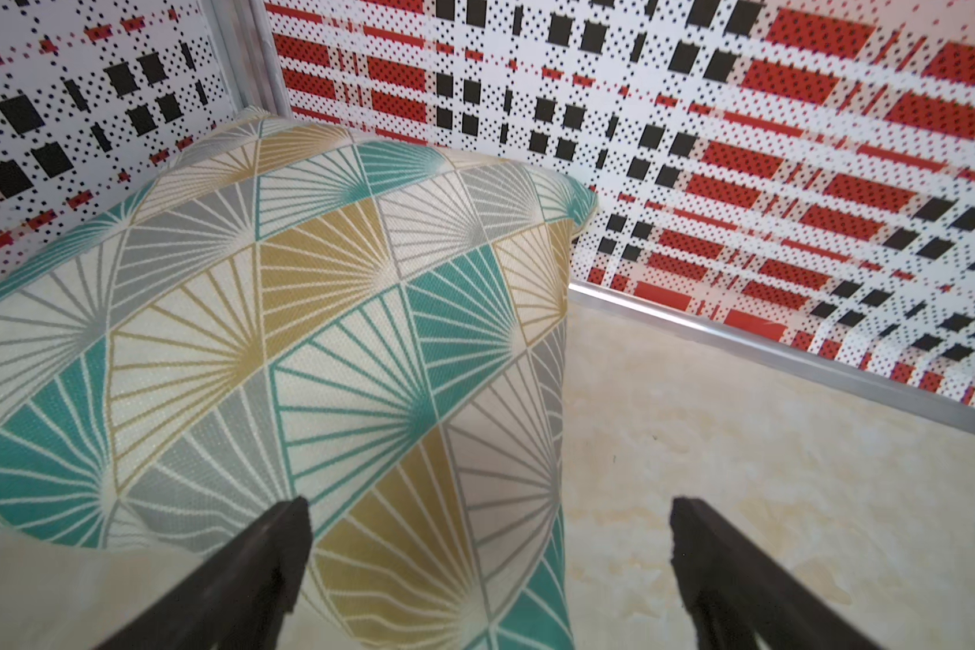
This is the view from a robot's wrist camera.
Q: Straight-line distance, gripper fingertips to the pillow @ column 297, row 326 (centimetres)? Reply in plain English.
A: It's 13.6 cm.
